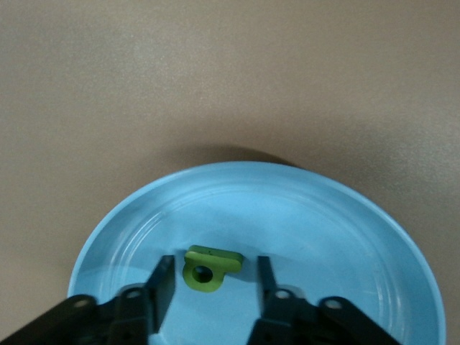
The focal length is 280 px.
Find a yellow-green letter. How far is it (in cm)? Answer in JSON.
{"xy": [210, 267], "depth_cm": 15.6}
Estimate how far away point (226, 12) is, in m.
0.138
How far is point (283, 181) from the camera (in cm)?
13.8
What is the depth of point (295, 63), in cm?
14.1
